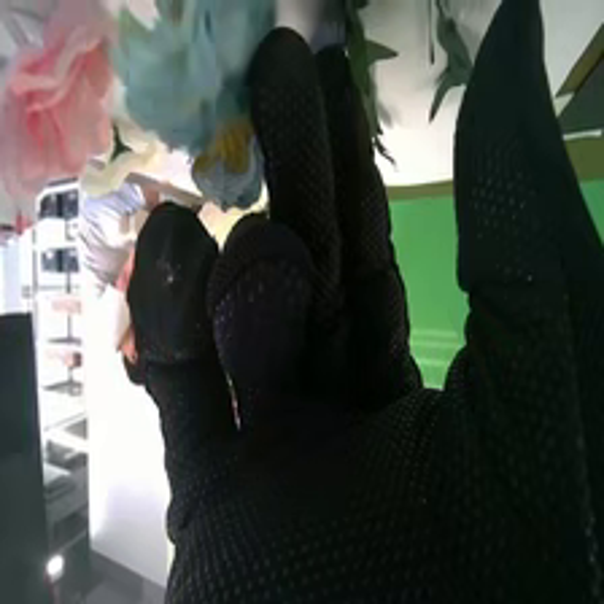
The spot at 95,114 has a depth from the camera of 4 in.
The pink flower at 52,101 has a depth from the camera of 4 in.
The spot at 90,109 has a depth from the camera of 4 in.
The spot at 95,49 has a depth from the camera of 4 in.
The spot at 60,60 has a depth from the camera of 4 in.
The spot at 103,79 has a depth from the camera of 4 in.
